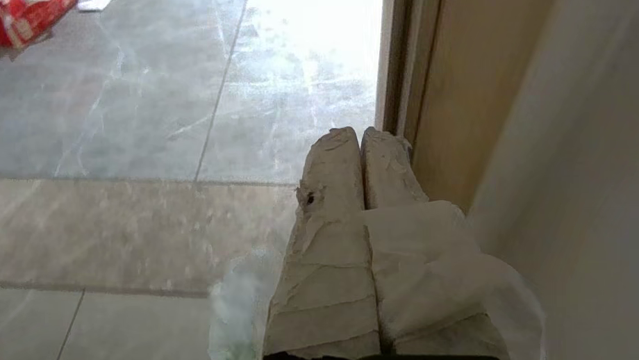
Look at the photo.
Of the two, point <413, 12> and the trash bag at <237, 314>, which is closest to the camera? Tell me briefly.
Of the trash bag at <237, 314> and point <413, 12>, the one nearer the lens is point <413, 12>.
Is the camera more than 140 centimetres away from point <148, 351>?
Nope.
